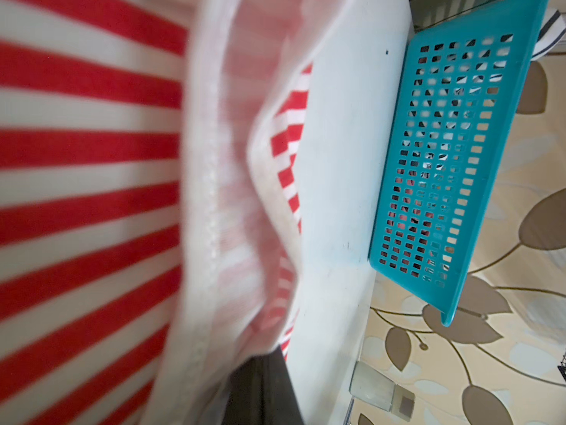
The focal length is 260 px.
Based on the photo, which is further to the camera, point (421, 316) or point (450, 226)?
point (421, 316)

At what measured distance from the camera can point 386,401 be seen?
1.693ft

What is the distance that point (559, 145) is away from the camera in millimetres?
446

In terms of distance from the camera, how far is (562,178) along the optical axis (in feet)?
1.490

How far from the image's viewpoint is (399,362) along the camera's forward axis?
0.661 meters

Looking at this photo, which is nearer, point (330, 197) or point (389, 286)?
point (330, 197)

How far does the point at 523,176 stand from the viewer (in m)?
0.474

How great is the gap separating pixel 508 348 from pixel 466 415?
19.0 centimetres

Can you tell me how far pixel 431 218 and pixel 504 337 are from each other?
41.5cm

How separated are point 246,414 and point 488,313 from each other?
65.5 cm

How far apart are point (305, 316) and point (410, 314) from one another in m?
0.558

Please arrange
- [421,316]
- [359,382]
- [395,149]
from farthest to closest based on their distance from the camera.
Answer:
[421,316], [359,382], [395,149]

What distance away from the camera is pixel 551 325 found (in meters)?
0.507

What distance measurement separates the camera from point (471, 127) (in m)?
0.276

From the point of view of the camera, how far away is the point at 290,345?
151 mm

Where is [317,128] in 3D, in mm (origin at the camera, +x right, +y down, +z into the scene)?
(15, -36, 118)

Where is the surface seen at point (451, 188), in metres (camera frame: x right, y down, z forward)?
(0.183, -0.025, 0.297)

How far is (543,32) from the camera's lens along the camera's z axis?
26.3 centimetres

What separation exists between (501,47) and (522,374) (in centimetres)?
59.2

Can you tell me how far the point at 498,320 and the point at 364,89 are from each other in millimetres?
585

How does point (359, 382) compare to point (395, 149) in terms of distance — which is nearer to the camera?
point (395, 149)

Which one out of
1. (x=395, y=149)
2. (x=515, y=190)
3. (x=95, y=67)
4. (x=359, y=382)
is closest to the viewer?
(x=95, y=67)

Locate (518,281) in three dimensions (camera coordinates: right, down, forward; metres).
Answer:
(0.433, 0.119, 0.515)
